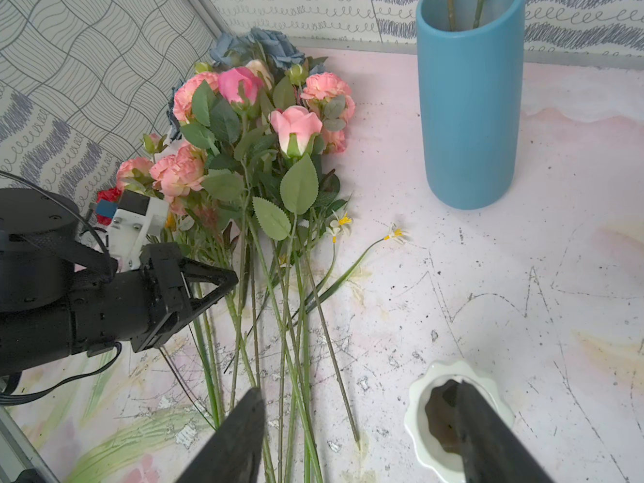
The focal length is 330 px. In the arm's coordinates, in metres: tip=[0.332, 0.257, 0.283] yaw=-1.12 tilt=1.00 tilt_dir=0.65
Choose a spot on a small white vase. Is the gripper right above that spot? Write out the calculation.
Small white vase: pixel (419, 416)
Spot straight below the gripper: (406, 407)
Offset right in the picture: about 0.006 m
Offset up in the picture: about -0.004 m
Picture right, in the arm's axes = (cos(yaw), sin(yaw)) = (cos(-1.12), sin(-1.12)) = (0.436, -0.900)
Picture up, in the arm's axes = (-sin(yaw), cos(yaw)) = (0.900, 0.436)
Move = offset right * picture right + offset up * picture up = 0.006 * (0.436, -0.900) + (-0.004) * (0.900, 0.436) = (-0.001, -0.007) m
New position = tip + move = (0.332, 0.257) + (-0.001, -0.007) = (0.331, 0.250) m
Length of the move = sqrt((-0.001)^2 + (-0.007)^2) = 0.007 m
Lined up (within 0.02 m)? 0.007 < 0.02, so yes
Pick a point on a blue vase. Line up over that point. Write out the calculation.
Blue vase: pixel (467, 85)
Spot straight below the gripper: (406, 407)
Offset right in the picture: about 0.059 m
Offset up in the picture: about 0.191 m
Picture right, in the arm's axes = (cos(yaw), sin(yaw)) = (cos(-1.12), sin(-1.12)) = (0.436, -0.900)
Picture up, in the arm's axes = (-sin(yaw), cos(yaw)) = (0.900, 0.436)
Move = offset right * picture right + offset up * picture up = 0.059 * (0.436, -0.900) + 0.191 * (0.900, 0.436) = (0.198, 0.030) m
New position = tip + move = (0.332, 0.257) + (0.198, 0.030) = (0.530, 0.287) m
Length of the move = sqrt(0.198^2 + 0.030^2) = 0.200 m
Lined up before moving (within 0.02 m)? 0.200 >= 0.02, so no
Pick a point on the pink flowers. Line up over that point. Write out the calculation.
Pink flowers: pixel (296, 128)
Spot straight below the gripper: (406, 407)
Offset right in the picture: about -0.123 m
Offset up in the picture: about 0.269 m
Picture right, in the arm's axes = (cos(yaw), sin(yaw)) = (cos(-1.12), sin(-1.12)) = (0.436, -0.900)
Picture up, in the arm's axes = (-sin(yaw), cos(yaw)) = (0.900, 0.436)
Move = offset right * picture right + offset up * picture up = -0.123 * (0.436, -0.900) + 0.269 * (0.900, 0.436) = (0.188, 0.228) m
New position = tip + move = (0.332, 0.257) + (0.188, 0.228) = (0.520, 0.485) m
Length of the move = sqrt(0.188^2 + 0.228^2) = 0.296 m
Lined up before moving (within 0.02 m)? 0.296 >= 0.02, so no
